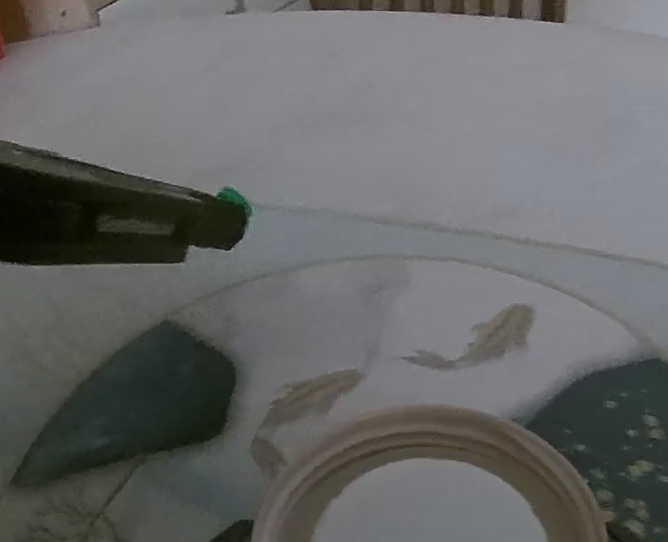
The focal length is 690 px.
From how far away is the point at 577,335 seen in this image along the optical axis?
238 mm

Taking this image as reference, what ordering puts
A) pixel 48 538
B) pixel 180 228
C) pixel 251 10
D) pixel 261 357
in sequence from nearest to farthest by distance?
1. pixel 180 228
2. pixel 48 538
3. pixel 261 357
4. pixel 251 10

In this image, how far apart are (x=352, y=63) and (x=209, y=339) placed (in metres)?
0.279

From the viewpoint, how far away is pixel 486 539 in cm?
13.0

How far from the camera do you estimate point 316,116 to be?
1.362 feet

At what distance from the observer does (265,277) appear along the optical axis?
11.56 inches

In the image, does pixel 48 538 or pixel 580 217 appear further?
pixel 580 217

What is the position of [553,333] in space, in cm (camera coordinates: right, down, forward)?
(7.8, 2.2, 24.0)

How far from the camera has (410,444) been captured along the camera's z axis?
149 millimetres

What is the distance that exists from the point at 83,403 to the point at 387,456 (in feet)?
0.486

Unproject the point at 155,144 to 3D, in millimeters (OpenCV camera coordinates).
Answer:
(-113, -81, 425)

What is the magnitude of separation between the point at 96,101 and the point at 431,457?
46.2cm

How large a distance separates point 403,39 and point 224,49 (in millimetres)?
150

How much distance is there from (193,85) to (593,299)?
13.81 inches

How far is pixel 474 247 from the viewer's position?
28.8 cm

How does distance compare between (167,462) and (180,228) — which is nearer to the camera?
(180,228)

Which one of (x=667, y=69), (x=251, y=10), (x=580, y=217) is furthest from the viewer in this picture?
(x=251, y=10)

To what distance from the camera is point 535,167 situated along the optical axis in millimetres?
333

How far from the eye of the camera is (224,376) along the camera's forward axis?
0.820ft

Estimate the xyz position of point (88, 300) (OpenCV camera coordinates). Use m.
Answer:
(-0.113, 0.011, 0.305)

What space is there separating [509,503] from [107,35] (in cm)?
68.1

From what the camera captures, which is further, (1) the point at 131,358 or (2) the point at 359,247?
(2) the point at 359,247

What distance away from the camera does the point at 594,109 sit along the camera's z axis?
0.379 metres
